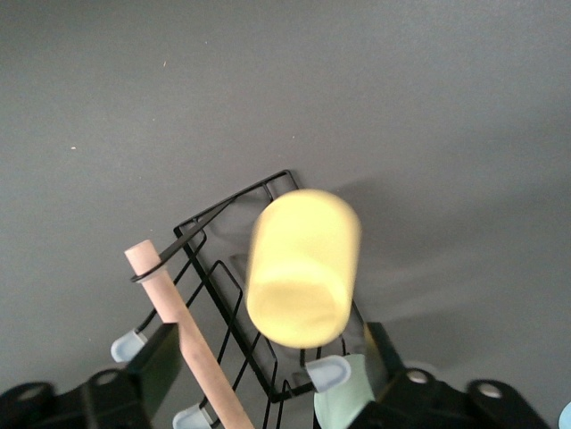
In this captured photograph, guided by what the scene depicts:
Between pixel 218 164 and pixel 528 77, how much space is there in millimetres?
289

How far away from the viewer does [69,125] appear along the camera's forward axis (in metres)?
0.339

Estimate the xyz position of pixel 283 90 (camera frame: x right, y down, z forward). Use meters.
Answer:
(-0.004, -0.115, 0.316)

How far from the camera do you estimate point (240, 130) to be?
327 mm

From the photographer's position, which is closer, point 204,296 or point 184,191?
point 184,191

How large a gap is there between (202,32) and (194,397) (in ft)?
1.285

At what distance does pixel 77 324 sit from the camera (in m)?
0.394

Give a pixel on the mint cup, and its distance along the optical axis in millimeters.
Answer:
(343, 399), 283 millimeters

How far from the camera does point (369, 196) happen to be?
13.11 inches

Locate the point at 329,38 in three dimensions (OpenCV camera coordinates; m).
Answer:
(0.037, -0.156, 0.302)

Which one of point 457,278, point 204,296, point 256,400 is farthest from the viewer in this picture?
point 256,400

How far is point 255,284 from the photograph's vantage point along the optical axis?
0.606ft

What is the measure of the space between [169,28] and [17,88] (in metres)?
0.165

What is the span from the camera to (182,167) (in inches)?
13.40

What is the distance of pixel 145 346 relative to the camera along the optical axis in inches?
5.04

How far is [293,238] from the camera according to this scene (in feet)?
0.624

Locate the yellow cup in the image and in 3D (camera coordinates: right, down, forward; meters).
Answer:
(303, 268), at (0.008, 0.027, 0.176)

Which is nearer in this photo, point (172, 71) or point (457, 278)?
point (172, 71)
